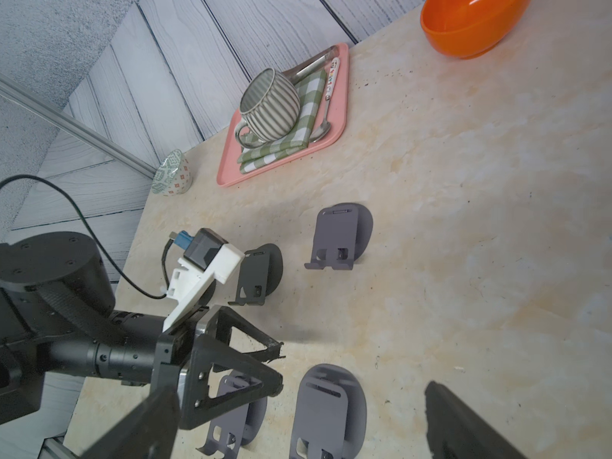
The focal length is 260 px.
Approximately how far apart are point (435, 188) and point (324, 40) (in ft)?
1.221

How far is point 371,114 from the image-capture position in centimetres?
38.8

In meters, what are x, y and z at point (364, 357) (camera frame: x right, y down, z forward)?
(0.061, 0.125, 0.263)

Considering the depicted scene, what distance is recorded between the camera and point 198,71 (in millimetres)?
578

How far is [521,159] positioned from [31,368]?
45.2cm

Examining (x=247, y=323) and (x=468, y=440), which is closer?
(x=468, y=440)

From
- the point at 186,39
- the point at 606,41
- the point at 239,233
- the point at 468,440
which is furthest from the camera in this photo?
the point at 186,39

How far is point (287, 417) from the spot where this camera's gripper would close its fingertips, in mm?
240

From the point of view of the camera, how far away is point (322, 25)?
480 millimetres

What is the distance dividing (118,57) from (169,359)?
2.110ft

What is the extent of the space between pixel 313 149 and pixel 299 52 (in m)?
0.232

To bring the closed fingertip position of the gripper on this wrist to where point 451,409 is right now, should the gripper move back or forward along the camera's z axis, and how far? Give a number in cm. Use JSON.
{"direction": "back", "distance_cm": 1.7}

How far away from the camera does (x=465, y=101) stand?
0.313 m

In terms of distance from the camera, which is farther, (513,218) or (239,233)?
(239,233)

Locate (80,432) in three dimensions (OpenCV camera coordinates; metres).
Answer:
(-0.465, 0.388, 0.500)

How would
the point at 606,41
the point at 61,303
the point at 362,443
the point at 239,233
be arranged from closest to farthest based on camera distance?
the point at 61,303 < the point at 362,443 < the point at 606,41 < the point at 239,233

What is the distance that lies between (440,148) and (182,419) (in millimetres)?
354

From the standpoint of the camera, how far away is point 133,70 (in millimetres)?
584

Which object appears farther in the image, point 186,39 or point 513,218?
point 186,39

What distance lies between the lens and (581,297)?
0.195 metres

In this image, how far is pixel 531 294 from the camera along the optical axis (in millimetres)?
212

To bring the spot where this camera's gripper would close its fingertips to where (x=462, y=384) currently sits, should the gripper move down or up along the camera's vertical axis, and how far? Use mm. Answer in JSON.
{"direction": "down", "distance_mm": 66}

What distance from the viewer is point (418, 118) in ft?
1.119

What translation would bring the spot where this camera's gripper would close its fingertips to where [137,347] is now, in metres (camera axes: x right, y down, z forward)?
(-0.140, 0.036, 0.115)

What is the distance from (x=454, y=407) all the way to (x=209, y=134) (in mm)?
771

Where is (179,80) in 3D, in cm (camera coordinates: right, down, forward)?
(-28.7, -31.3, 59.8)

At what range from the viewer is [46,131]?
66.5cm
